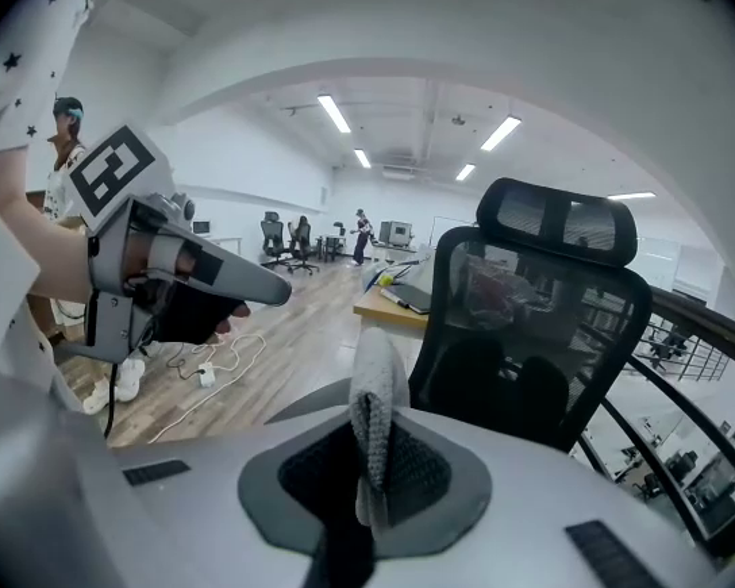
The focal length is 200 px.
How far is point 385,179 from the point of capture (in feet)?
18.088

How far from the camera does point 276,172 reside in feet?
12.093

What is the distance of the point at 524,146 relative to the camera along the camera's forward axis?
8.601 feet

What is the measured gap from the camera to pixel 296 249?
12.828ft

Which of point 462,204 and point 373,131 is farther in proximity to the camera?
point 462,204

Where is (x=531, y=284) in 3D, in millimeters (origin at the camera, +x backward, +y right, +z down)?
(-375, 362, -25)

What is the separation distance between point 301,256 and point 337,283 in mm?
939

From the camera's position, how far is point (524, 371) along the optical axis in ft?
1.180

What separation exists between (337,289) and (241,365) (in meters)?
2.147

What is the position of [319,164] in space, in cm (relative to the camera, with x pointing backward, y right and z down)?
(-504.9, -132.5, -357.7)

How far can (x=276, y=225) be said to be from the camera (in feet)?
12.527

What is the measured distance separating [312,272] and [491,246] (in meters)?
4.057

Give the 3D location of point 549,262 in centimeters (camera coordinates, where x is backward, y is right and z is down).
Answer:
(-35.5, 39.8, -7.4)

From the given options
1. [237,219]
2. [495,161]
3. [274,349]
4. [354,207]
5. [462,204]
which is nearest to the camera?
[274,349]

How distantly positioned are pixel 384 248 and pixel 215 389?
129.75 inches

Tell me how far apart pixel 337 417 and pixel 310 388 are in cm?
130.1

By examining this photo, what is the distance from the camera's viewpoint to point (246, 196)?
10.667 ft

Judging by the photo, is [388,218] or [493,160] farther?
[388,218]

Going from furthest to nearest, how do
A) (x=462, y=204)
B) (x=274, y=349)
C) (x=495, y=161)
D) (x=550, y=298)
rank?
(x=462, y=204) → (x=495, y=161) → (x=274, y=349) → (x=550, y=298)

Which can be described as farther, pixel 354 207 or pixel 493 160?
pixel 354 207

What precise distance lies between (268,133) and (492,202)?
4.495 m

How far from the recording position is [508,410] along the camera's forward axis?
36.5 cm

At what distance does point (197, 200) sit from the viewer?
234.6 centimetres
